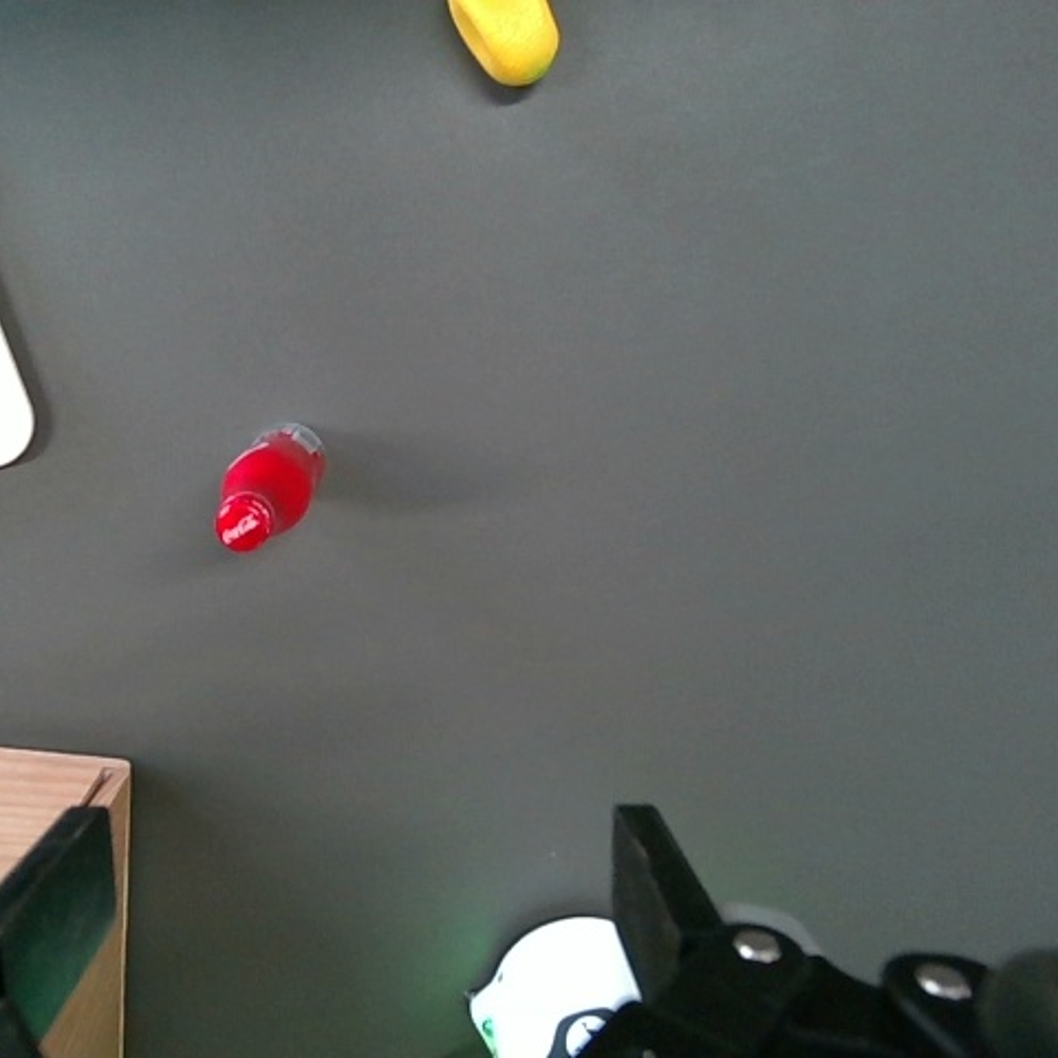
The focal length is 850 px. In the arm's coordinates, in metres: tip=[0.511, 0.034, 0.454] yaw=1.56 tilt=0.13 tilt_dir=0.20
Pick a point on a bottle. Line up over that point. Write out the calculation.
Bottle: at (272, 483)
Spot straight below the gripper: (377, 442)
Error right in the picture: about -0.060 m
Error up in the picture: about -0.006 m
Picture right, in the arm's axes = (cos(yaw), sin(yaw)) = (cos(1.56), sin(1.56)) = (0.011, 1.000)
Picture up, in the arm's axes = (-sin(yaw), cos(yaw)) = (-1.000, 0.011)
Move = error right * picture right + error up * picture up = -0.060 * (0.011, 1.000) + (-0.006) * (-1.000, 0.011) = (0.005, -0.060) m
Goal = tip + move = (0.511, 0.034) + (0.005, -0.060) = (0.516, -0.026) m
Distance to move = sqrt(0.005^2 + (-0.060)^2) = 0.060 m
Lined up already (within 0.02 m)? 0.060 >= 0.02, so no
